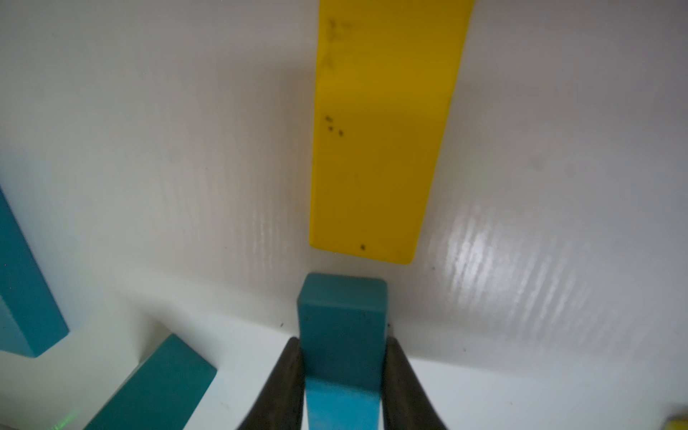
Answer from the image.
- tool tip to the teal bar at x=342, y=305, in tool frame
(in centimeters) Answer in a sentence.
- The gripper-frame move from the fingertips to the teal bar at x=342, y=305 is 0.0 centimeters to the left, 3.1 centimeters up and 0.8 centimeters back.
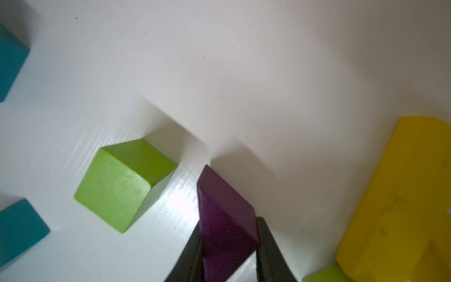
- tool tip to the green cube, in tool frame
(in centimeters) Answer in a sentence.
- The gripper-frame move from the fingertips to the green cube is 5.2 centimeters to the left, 3.5 centimeters up and 0.5 centimeters back.
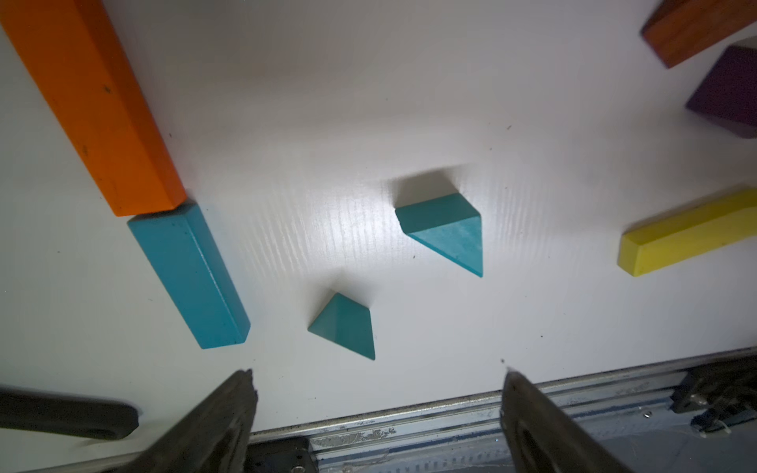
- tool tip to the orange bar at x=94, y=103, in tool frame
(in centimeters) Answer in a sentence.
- The gripper-frame move from the fingertips to the orange bar at x=94, y=103 is 11.5 centimeters to the left, 8.5 centimeters up and 5.6 centimeters forward.
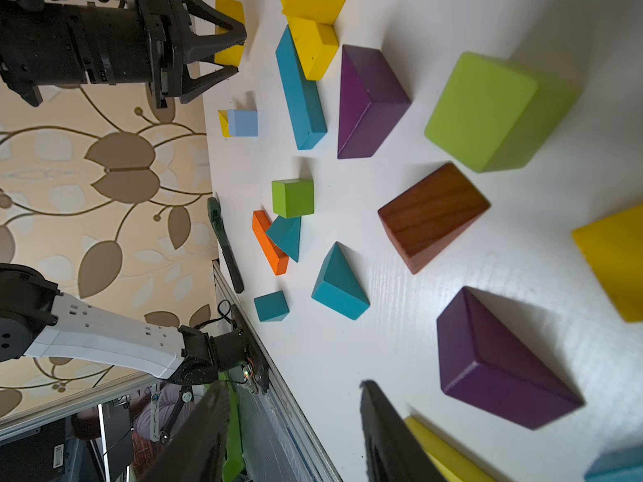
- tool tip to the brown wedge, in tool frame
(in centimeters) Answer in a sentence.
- The gripper-frame move from the fingertips to the brown wedge is 6.6 centimeters to the right, 4.0 centimeters up and 5.9 centimeters forward.
